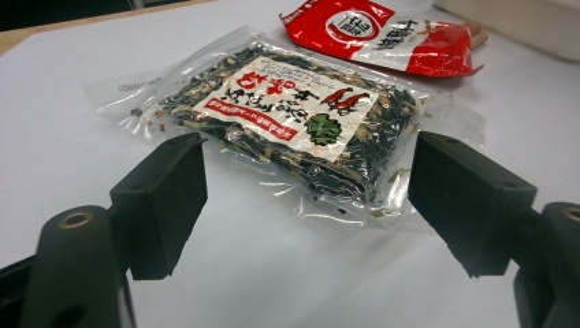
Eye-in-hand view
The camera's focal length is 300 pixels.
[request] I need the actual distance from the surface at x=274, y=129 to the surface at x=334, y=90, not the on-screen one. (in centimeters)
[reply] roughly 7.4 centimeters
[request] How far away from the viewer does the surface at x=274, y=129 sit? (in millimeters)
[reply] roughly 210 millimeters
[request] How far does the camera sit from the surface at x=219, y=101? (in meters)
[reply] roughly 0.233 meters
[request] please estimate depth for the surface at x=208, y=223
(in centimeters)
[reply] roughly 17.5 centimeters
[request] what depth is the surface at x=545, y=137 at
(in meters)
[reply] roughly 0.242 meters
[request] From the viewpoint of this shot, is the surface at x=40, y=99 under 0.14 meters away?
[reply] no
